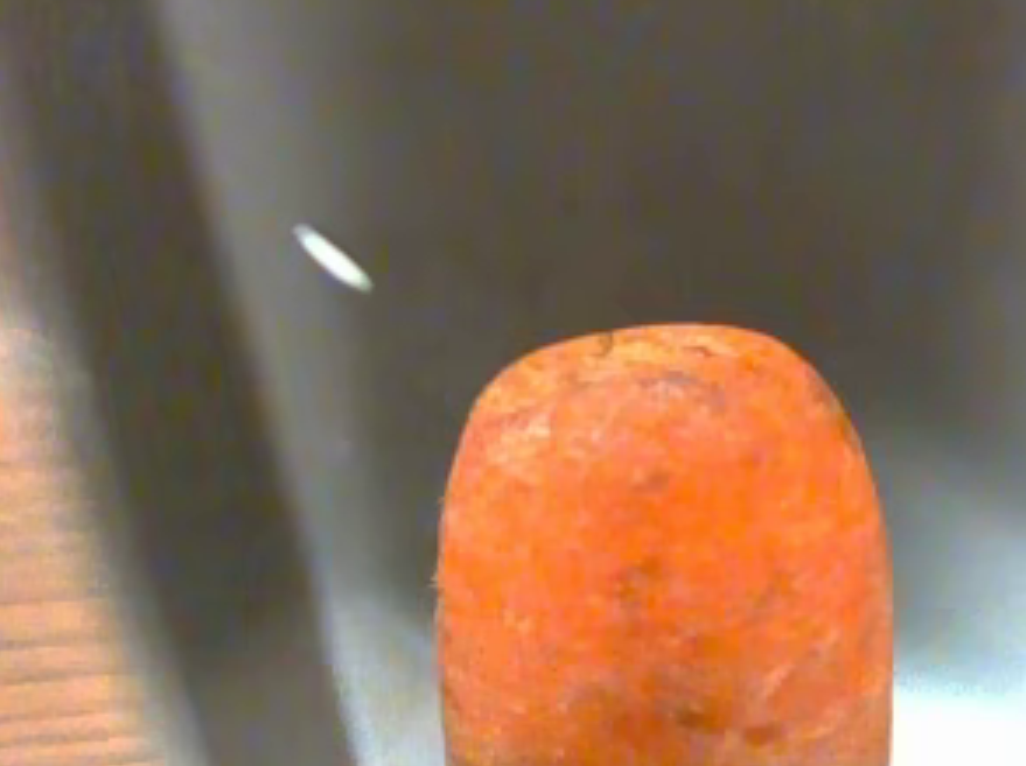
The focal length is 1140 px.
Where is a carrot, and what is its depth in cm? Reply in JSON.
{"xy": [663, 592], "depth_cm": 6.5}
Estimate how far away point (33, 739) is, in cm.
13.3
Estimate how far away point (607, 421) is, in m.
0.067
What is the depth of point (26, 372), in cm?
12.2
